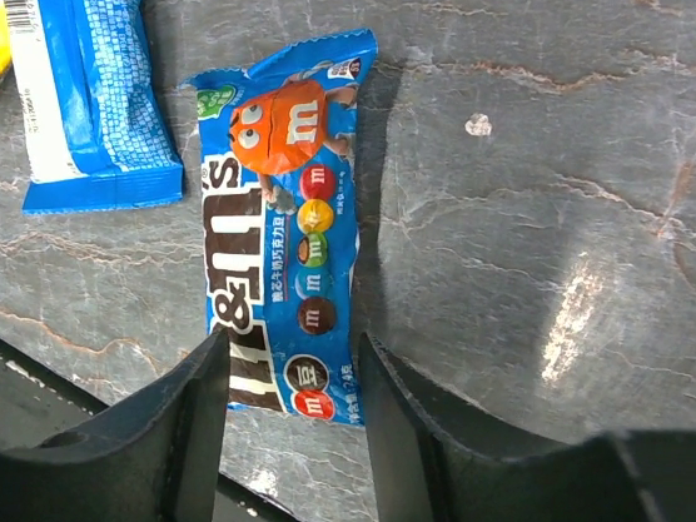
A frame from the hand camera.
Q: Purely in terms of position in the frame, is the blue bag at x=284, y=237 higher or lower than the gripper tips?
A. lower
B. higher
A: B.
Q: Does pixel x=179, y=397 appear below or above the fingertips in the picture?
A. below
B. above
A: A.
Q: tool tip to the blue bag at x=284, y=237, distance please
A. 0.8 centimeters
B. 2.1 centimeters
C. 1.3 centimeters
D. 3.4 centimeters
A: D.
